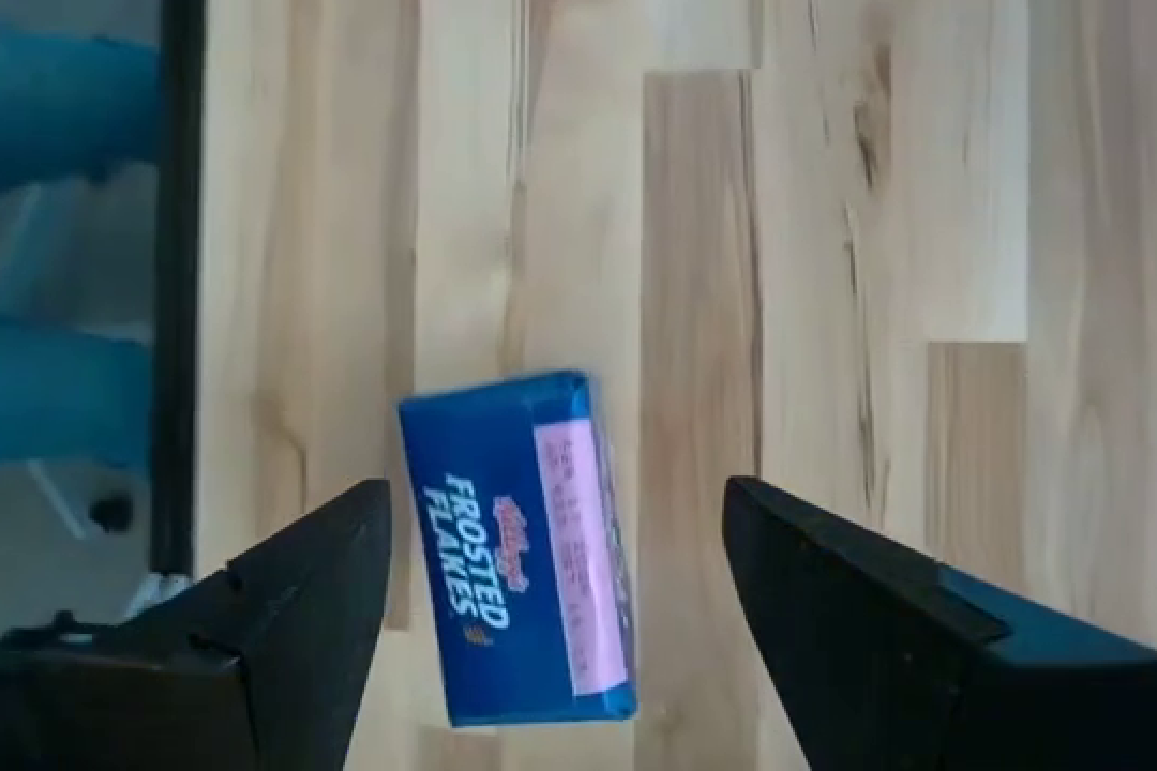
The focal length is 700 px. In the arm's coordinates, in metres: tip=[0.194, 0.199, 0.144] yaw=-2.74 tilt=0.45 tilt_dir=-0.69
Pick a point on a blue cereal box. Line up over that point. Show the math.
Blue cereal box: at (513, 545)
Where the gripper would land: (587, 481)
Offset right in the image ≈ -0.015 m
Offset up in the image ≈ -0.013 m
Image right, in the arm's axes = (cos(yaw), sin(yaw)) = (cos(-2.74), sin(-2.74)) = (-0.920, -0.391)
Image up, in the arm's axes = (-sin(yaw), cos(yaw)) = (0.391, -0.920)
Move = offset right × image right + offset up × image up = -0.015 × (-0.920, -0.391) + (-0.013) × (0.391, -0.920) = (0.009, 0.018) m
New position = tip + move = (0.194, 0.199) + (0.009, 0.018) = (0.203, 0.217) m
Length of the move = √(0.009² + 0.018²) = 0.02012 m
Lined up already (within 0.02 m)? 0.02012 ≥ 0.02, so no
